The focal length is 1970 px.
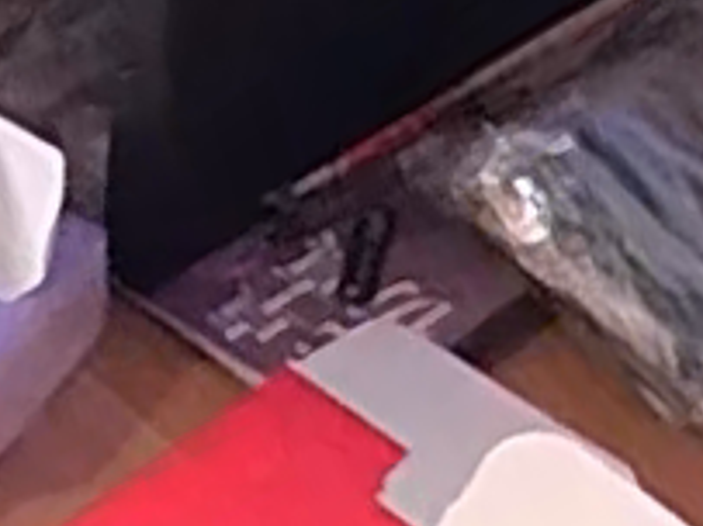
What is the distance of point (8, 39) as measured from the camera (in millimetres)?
757

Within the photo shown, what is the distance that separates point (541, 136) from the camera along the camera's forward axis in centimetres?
71.1

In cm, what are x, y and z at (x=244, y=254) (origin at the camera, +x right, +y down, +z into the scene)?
(-4.0, -0.3, 72.9)

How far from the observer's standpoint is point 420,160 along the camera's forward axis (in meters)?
0.73

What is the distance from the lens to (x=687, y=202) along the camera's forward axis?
28.23 inches

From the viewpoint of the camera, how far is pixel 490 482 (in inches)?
9.03

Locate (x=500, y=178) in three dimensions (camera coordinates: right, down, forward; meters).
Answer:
(0.053, -0.030, 0.709)

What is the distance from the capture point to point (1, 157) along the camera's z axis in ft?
2.14

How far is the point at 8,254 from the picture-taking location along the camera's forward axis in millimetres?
653

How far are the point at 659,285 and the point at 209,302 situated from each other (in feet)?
0.52

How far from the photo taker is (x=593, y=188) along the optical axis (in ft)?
2.32

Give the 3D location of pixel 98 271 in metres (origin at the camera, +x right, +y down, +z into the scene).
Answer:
(-0.089, 0.003, 0.686)

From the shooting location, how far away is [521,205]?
0.71 m
